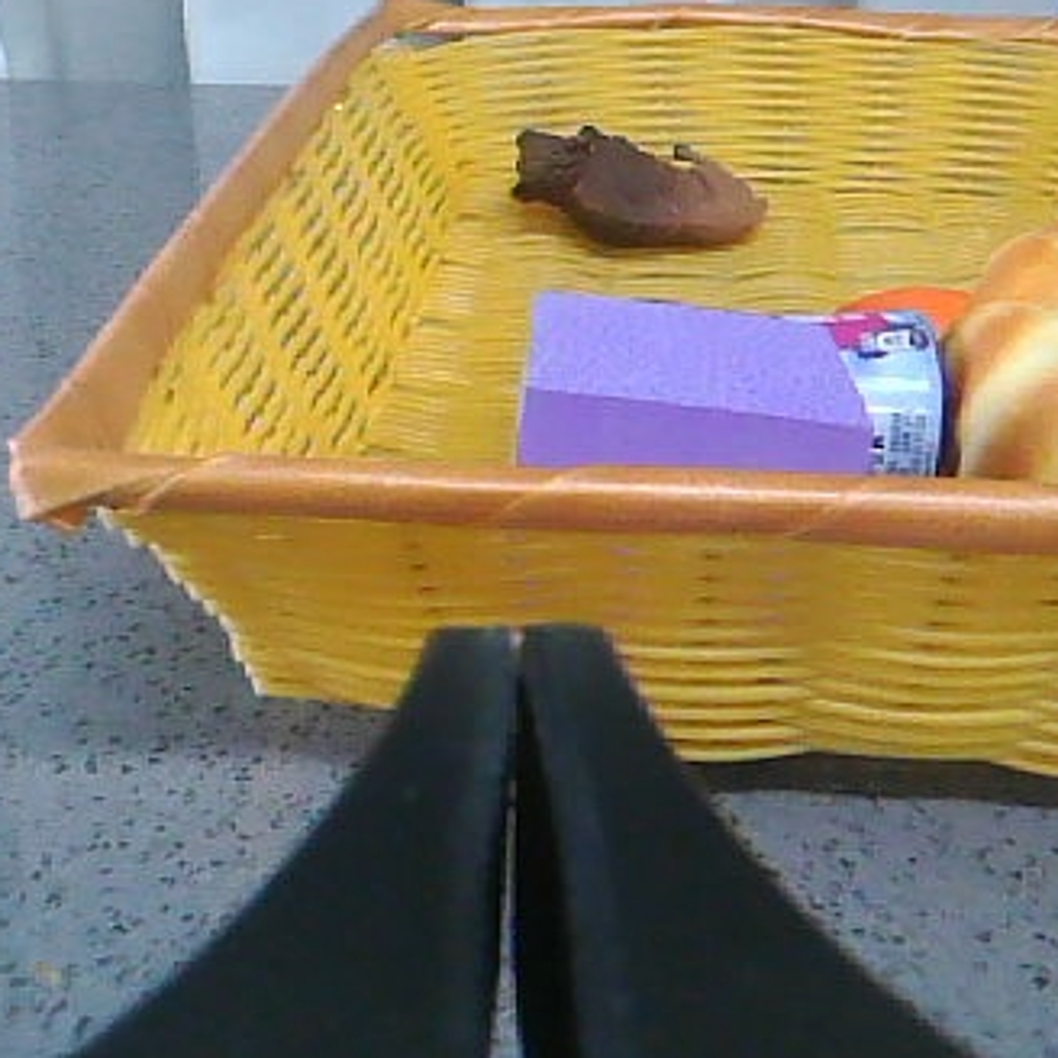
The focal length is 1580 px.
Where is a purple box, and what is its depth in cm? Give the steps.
Location: (637, 379)
Opposite edges: (525, 378), (854, 385)
Apparent span = √((854 − 525)² + (385 − 378)²) = 329 px
True span ≈ 5.9 cm
Depth = focal length × true span / apparent span = 1580 × 5.9 / 329 = 28.3 cm
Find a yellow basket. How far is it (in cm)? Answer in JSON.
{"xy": [291, 408], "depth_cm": 35.1}
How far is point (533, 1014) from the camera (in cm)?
9.2
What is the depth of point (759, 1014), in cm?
6.7
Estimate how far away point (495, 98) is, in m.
0.571
